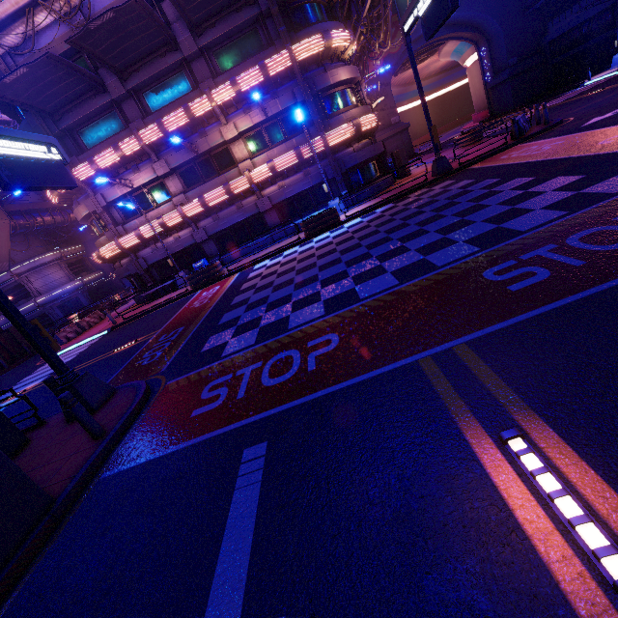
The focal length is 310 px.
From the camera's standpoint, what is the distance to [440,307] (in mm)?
5227

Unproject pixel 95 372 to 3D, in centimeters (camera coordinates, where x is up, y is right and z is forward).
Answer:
(-240, -811, 1171)

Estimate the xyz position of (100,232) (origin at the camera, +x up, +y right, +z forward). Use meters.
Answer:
(5.66, -15.34, 22.78)

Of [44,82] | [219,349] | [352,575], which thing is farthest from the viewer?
[44,82]

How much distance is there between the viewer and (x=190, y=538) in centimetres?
330

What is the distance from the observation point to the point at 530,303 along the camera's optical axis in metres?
4.31

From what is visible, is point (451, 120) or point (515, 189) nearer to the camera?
point (515, 189)

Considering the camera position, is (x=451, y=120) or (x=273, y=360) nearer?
(x=273, y=360)

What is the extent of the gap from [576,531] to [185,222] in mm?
22634

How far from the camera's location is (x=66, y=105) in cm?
1855

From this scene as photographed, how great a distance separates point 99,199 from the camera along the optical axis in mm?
20547

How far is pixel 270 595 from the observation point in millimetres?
2490

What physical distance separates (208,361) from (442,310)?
550 centimetres

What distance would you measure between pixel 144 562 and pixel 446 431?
346 centimetres

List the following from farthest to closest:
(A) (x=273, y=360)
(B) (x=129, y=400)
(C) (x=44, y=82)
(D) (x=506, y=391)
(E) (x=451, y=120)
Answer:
1. (E) (x=451, y=120)
2. (C) (x=44, y=82)
3. (B) (x=129, y=400)
4. (A) (x=273, y=360)
5. (D) (x=506, y=391)

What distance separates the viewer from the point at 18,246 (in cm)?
3991

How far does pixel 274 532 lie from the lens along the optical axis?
2.95m

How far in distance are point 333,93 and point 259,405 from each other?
21.1m

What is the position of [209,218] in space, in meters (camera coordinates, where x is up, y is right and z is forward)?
(6.19, -6.85, 21.17)

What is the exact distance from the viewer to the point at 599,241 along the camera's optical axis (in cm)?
493

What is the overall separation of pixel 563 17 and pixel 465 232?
4280cm

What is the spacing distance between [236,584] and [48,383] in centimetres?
777

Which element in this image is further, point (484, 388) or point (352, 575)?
point (484, 388)
